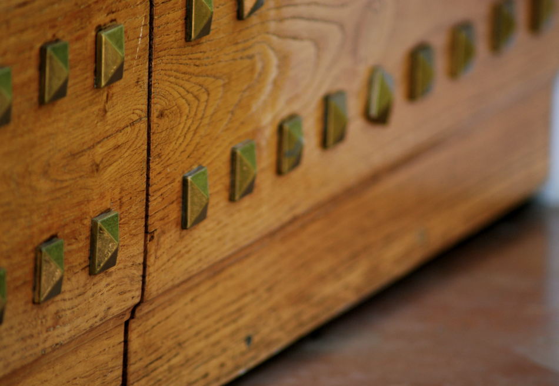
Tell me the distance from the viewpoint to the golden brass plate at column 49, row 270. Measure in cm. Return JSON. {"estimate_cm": 48.4}
